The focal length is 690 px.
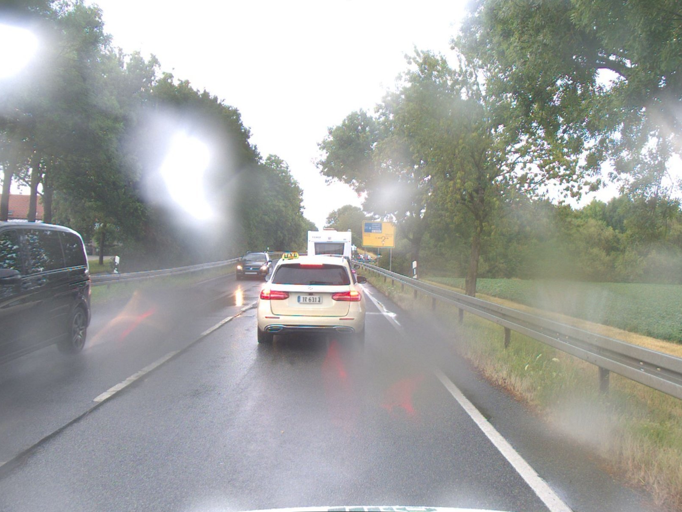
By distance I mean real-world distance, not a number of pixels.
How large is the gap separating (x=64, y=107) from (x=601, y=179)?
69.6 ft

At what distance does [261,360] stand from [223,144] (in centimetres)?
2719

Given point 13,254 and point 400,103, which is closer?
point 13,254

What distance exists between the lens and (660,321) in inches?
1123

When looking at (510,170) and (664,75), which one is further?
(510,170)

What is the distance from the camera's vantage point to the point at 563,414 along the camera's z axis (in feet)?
21.6

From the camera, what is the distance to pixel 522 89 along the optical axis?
47.3ft

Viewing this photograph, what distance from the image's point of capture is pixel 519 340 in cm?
1175

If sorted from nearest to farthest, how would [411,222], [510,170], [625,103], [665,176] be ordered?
[625,103] → [665,176] → [510,170] → [411,222]

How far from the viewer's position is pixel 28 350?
8439 mm

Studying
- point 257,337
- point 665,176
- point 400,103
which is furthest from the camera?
point 400,103

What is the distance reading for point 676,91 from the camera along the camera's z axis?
7.99 meters

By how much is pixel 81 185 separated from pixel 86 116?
335 inches

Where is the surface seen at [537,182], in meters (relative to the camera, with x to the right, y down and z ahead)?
(8.91, -3.16, 31.18)

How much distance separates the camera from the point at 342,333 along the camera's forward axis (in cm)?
1078

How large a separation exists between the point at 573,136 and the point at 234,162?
36.5 m

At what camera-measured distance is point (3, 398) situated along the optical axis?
742 centimetres

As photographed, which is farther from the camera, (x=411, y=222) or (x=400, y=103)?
(x=411, y=222)

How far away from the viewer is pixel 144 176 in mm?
35008

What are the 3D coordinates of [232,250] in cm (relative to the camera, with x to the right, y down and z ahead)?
(-1075, -49, 6868)

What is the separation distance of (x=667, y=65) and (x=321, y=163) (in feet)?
133

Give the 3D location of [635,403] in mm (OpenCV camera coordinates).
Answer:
(3153, 1499, 7347)

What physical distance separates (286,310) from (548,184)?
72.0 feet
